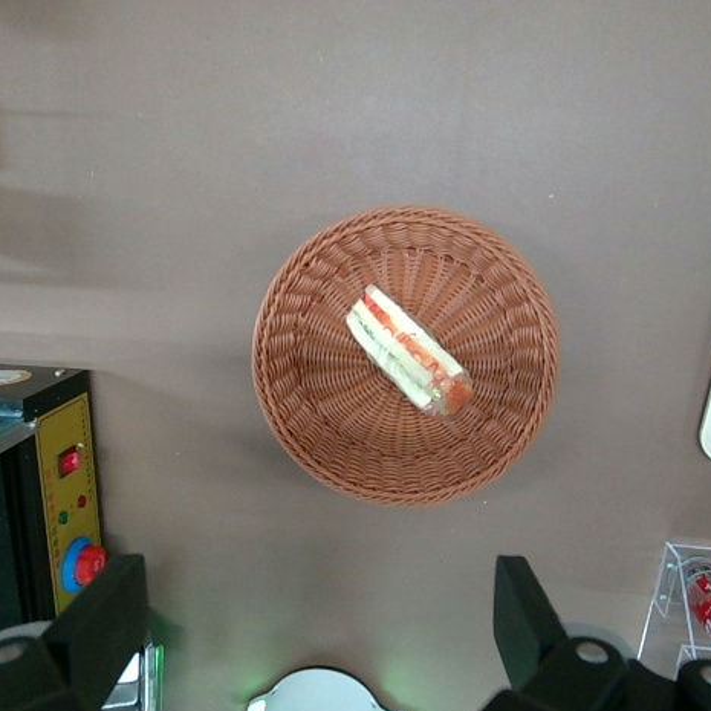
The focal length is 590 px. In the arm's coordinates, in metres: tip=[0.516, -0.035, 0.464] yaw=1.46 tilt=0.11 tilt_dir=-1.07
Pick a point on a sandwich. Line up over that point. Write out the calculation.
Sandwich: at (407, 352)
Going straight down, the gripper lands at: (392, 336)
Offset right in the image ≈ 0.014 m
Offset up in the image ≈ -0.011 m
Image right, in the arm's axes = (cos(yaw), sin(yaw)) = (cos(1.46), sin(1.46)) = (0.111, 0.994)
Image up, in the arm's axes = (-sin(yaw), cos(yaw)) = (-0.994, 0.111)
Move = offset right × image right + offset up × image up = 0.014 × (0.111, 0.994) + (-0.011) × (-0.994, 0.111) = (0.012, 0.013) m
New position = tip + move = (0.516, -0.035) + (0.012, 0.013) = (0.528, -0.022) m
Distance to move = √(0.012² + 0.013²) = 0.018 m
Lined up before the move (within 0.02 m)? 0.018 < 0.02, so yes
